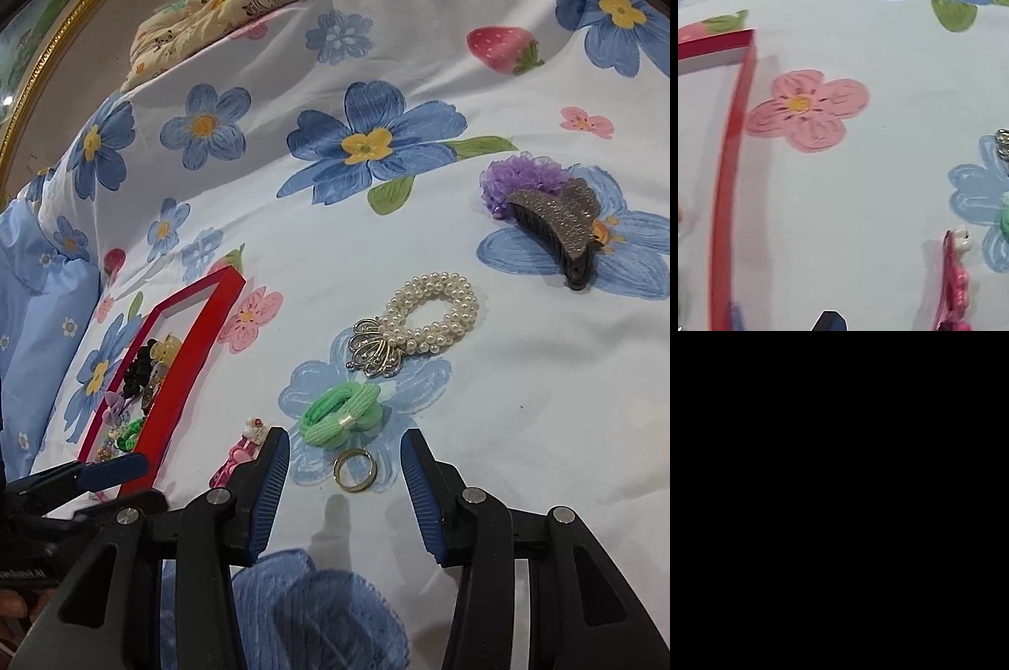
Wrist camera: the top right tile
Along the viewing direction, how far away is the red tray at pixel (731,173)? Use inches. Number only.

7.5

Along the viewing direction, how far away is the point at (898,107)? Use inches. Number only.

9.3

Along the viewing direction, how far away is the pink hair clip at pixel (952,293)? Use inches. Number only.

5.7

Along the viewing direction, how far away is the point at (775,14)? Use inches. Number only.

12.0

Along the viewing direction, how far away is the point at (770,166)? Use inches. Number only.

8.1

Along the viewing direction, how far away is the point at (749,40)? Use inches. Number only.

10.4

